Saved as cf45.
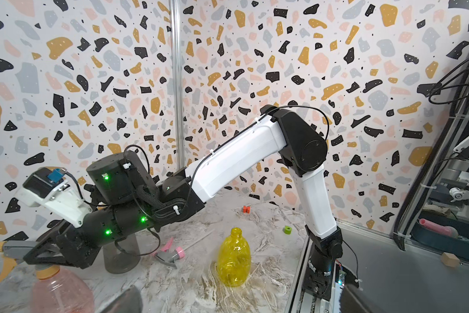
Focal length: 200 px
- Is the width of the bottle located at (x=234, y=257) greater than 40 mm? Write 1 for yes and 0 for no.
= 1
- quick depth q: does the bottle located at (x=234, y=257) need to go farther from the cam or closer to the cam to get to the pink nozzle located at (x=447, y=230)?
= farther
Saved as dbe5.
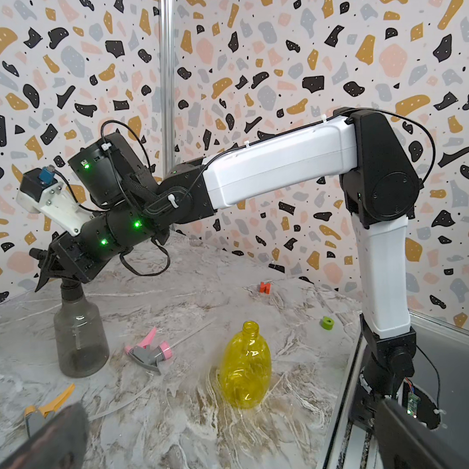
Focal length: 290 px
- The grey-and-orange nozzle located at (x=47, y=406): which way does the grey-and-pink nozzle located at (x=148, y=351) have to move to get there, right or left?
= left
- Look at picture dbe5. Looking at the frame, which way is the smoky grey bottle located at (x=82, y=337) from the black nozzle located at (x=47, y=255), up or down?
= down
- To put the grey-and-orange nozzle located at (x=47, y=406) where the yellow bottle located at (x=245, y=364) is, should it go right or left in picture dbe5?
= right
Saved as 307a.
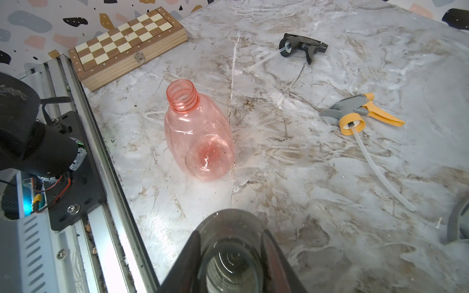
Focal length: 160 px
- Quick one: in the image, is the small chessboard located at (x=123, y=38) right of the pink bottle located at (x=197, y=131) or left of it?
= left
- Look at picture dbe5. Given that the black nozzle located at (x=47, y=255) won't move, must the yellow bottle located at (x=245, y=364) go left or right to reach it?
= left
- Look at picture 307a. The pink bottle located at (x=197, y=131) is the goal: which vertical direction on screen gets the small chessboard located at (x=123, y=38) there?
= down
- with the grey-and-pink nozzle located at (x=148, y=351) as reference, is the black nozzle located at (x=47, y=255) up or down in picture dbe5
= up
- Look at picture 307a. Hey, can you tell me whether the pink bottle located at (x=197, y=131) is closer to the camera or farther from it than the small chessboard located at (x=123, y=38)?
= closer
